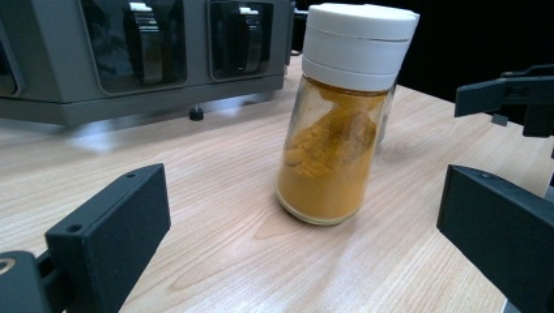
pixel 383,145 to pixel 242,254 depth separation: 15.5 cm.
pixel 412,217 distance from lens: 22.9 cm.
depth reading for pixel 69,298: 6.1 cm.
pixel 469,244 or pixel 299,168 farther away: Pixel 299,168.
pixel 187,298 observed depth: 15.0 cm.
